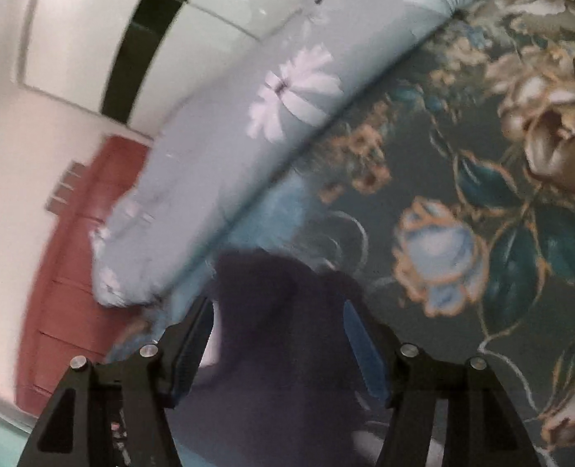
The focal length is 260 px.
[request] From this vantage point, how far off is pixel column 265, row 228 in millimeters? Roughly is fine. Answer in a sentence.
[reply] The camera is separated from pixel column 265, row 228 by 349 mm.
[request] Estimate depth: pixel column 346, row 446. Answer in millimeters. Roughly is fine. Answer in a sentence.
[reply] From the viewpoint of this photo, pixel column 346, row 446 is 122 mm away.
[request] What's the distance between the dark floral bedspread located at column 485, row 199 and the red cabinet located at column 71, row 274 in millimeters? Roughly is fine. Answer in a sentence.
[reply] A straight line from the dark floral bedspread located at column 485, row 199 to the red cabinet located at column 71, row 274 would be 1357 mm long.
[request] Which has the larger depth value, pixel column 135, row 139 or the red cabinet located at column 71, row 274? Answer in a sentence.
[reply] Between the red cabinet located at column 71, row 274 and pixel column 135, row 139, the one that lies farther from the camera is pixel column 135, row 139.
